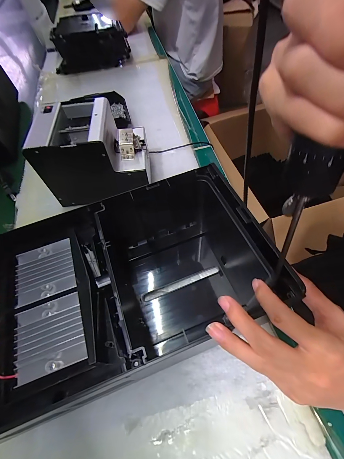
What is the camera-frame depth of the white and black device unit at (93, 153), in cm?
42.7
